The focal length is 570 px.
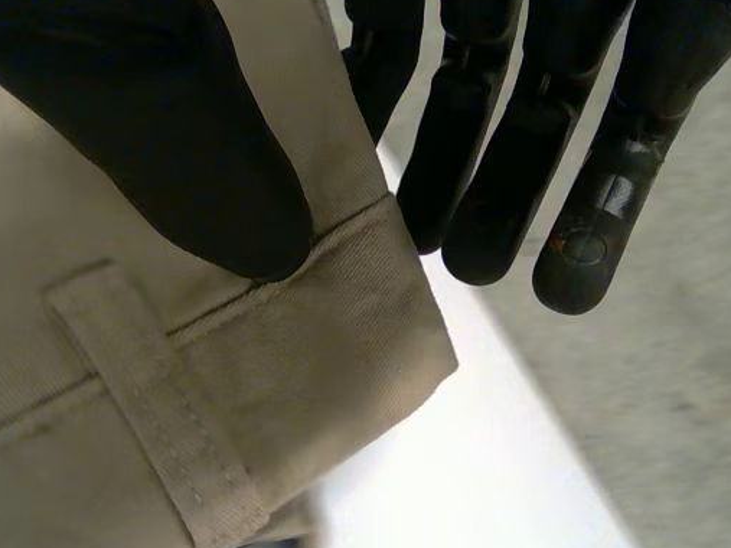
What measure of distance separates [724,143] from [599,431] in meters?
0.28

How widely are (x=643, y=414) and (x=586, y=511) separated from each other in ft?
0.35

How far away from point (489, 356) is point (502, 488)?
5.72 inches

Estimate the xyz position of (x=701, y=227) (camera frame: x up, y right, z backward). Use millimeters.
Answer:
(40, 288, -471)

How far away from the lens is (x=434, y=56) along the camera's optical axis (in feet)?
1.94

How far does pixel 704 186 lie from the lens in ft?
1.54

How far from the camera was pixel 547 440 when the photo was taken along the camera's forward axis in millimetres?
490

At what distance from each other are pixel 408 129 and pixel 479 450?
358mm

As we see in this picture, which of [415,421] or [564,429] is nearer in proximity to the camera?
[415,421]

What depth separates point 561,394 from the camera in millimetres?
537

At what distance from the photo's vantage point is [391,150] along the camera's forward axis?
0.62 metres

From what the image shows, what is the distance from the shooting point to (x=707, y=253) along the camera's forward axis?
46.9cm

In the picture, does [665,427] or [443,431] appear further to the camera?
[665,427]

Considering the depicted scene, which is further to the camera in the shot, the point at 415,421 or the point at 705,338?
the point at 705,338

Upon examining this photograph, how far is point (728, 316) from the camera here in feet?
1.52

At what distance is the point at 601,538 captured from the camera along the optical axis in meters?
0.45

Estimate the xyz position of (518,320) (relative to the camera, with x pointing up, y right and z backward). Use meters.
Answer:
(-0.047, 0.152, -0.556)

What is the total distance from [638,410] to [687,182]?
20.7cm

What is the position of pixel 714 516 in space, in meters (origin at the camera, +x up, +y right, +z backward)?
(-0.214, 0.308, -0.473)

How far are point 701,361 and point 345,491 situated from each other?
37.1 centimetres

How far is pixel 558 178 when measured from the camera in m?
0.53
